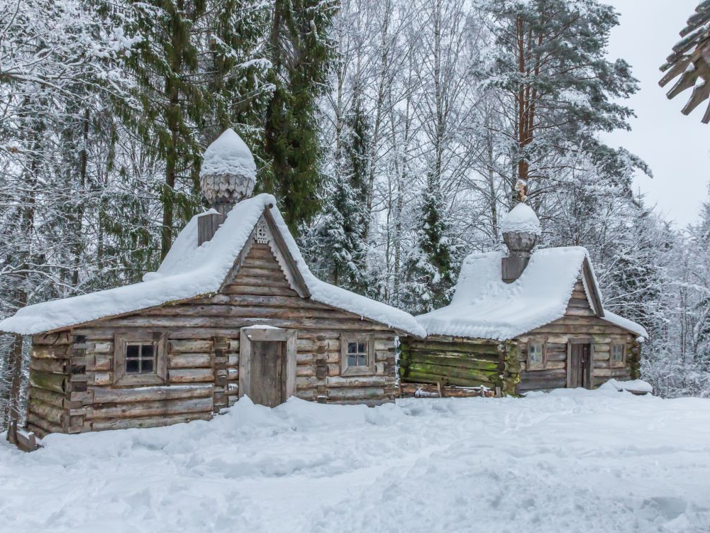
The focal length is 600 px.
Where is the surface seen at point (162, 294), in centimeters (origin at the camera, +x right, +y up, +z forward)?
(-357, -51, 1104)

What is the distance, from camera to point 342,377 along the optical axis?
45.2 feet

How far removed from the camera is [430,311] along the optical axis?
2145 centimetres

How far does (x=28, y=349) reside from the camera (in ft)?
64.2

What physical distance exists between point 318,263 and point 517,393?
8934 millimetres

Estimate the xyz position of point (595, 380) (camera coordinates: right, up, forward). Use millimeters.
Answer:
(7667, -3621, 19159)

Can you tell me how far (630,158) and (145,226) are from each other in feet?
59.0

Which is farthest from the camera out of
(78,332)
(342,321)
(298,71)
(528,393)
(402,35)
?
(402,35)

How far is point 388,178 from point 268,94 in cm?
764

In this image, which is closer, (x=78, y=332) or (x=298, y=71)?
(x=78, y=332)

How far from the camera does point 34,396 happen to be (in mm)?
11583

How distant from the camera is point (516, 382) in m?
17.0

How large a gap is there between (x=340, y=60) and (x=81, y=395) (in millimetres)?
16293

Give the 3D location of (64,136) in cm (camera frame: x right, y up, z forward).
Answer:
(-951, 424, 1938)

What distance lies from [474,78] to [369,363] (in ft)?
53.1

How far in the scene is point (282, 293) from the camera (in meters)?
13.1

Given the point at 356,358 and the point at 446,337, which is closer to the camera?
the point at 356,358

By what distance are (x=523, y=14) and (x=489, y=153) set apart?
606 cm

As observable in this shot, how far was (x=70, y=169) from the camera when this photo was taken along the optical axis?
63.0 feet

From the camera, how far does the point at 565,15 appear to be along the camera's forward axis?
2189cm

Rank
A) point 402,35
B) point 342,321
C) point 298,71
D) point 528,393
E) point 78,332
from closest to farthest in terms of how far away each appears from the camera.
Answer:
point 78,332
point 342,321
point 528,393
point 298,71
point 402,35

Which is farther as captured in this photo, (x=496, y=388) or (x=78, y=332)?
(x=496, y=388)

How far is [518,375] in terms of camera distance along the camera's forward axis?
55.8 ft
